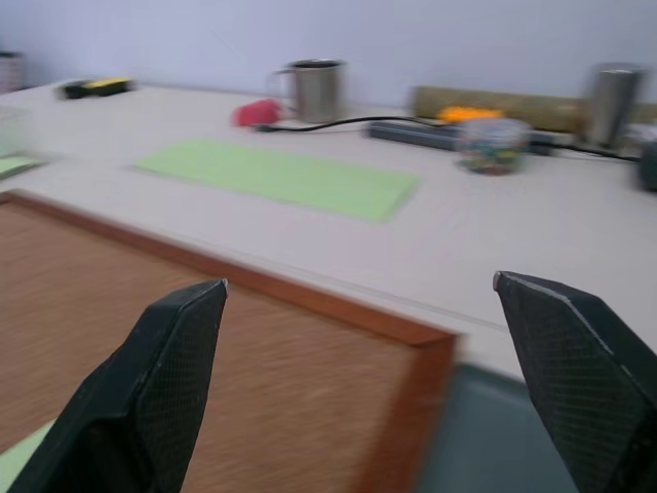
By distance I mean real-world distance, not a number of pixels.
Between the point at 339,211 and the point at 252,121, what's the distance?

253 mm

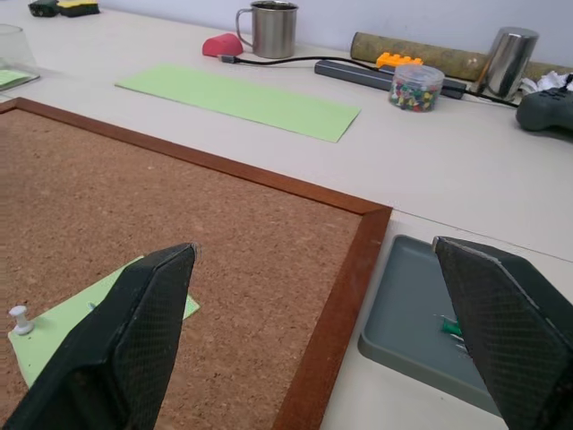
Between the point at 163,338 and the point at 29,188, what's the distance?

245 mm

